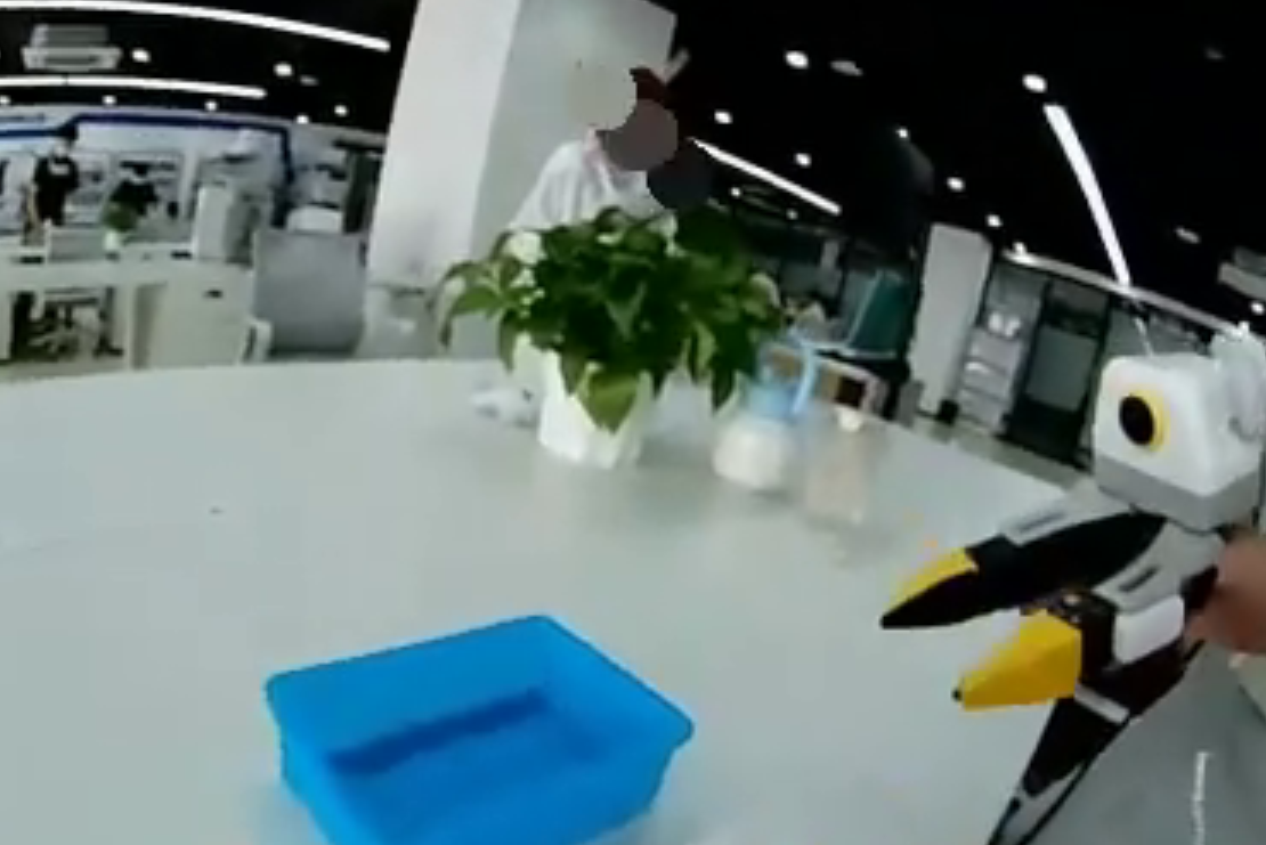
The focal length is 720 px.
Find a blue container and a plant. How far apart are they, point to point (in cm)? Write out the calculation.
Blue container: pixel (453, 761), depth ≈ 34.8 cm
Plant: pixel (638, 306), depth ≈ 73.7 cm
Difference in the image plane ≈ 37.3 cm
Depth difference = 73.7 - 34.8 = 38.9 cm
Total distance = sqrt(difference in the image plane^2 + depth difference^2) = sqrt(37.3^2 + 38.9^2) = 53.9 cm
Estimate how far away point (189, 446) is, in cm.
69.1
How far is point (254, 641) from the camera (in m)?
0.412
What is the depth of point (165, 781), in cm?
28.9
